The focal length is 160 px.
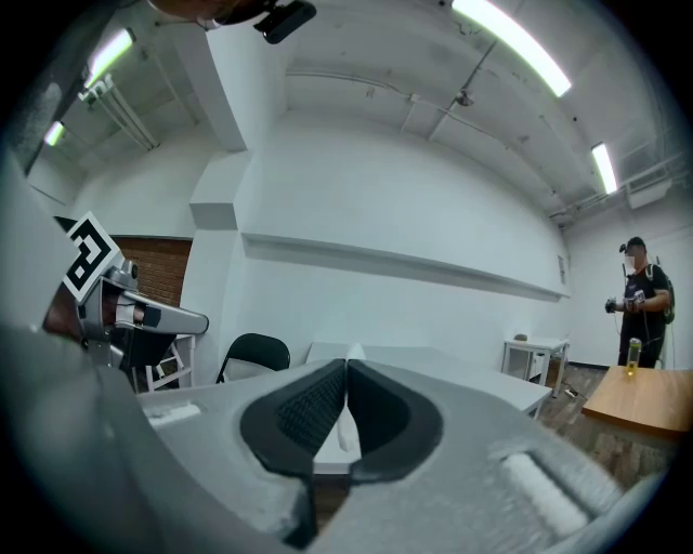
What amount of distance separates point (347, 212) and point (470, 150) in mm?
1945

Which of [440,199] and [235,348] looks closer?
[235,348]

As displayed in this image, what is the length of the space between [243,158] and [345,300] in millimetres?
1334

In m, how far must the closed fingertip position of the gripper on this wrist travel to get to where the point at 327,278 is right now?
1.114

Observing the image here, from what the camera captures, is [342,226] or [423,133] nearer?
[342,226]

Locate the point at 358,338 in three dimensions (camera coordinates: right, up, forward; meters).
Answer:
(0.078, -0.461, 1.182)

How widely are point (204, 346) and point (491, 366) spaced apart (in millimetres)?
2610

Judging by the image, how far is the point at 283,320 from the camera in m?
1.126

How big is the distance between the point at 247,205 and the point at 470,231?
1.949 m

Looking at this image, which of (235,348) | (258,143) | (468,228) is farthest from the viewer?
(468,228)

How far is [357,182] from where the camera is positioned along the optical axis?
3.997 ft

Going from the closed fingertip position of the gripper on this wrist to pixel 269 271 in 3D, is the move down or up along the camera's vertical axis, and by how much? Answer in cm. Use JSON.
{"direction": "up", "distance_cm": 9.8}

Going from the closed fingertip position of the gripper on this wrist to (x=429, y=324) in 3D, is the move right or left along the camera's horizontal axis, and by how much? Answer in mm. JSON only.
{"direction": "right", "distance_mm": 692}

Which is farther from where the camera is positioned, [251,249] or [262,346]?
[251,249]

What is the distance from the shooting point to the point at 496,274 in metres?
1.308

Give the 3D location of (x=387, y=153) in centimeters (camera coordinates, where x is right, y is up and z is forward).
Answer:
(36.9, 118.8, 132.3)

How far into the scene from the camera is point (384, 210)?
1211mm

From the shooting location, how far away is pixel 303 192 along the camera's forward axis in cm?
114.1

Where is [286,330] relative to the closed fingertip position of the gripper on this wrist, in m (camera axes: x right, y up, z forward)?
(-0.447, -0.339, 1.013)

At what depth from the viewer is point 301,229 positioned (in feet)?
3.584

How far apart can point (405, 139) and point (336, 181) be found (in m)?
1.043

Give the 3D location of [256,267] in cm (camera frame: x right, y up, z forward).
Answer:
(-70.5, 7.0, 114.8)

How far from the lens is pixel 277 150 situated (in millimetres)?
1170

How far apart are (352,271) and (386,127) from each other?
1651 millimetres

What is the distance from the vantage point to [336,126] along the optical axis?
4.259 ft

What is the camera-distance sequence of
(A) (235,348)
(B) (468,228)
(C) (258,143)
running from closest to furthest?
(A) (235,348)
(C) (258,143)
(B) (468,228)

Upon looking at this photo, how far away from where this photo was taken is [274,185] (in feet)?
3.672
